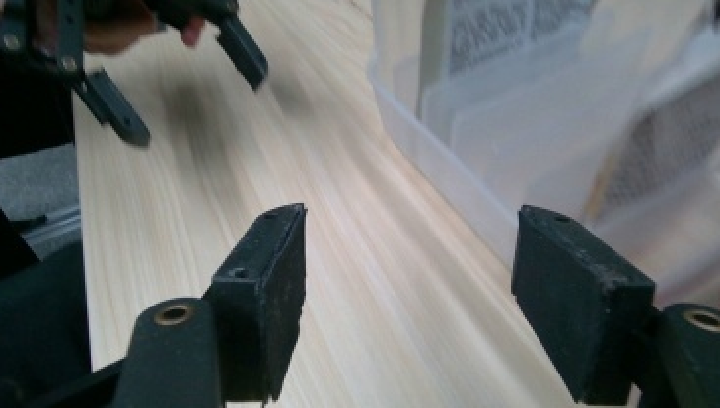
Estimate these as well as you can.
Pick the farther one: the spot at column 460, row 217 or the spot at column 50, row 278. Farther: the spot at column 50, row 278
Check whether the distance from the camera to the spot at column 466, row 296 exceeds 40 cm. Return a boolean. False
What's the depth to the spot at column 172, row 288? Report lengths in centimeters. Somewhere near 23.1 cm.
